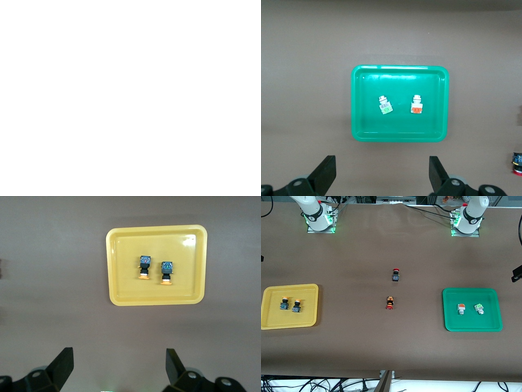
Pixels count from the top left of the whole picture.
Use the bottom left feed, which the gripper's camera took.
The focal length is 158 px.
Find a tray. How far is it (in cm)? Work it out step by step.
Position in the image: (118, 294)
Endpoints: (107, 267), (205, 264)
Span in pixels = sqrt((205 - 107)**2 + (267 - 264)**2) = 98 px
True span ~ 33.2 cm
Depth = focal length * true span / span in pixels = 158 * 33.2 / 98 = 53.5 cm
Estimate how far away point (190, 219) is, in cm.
52.6
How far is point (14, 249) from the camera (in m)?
0.570
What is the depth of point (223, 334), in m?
0.600
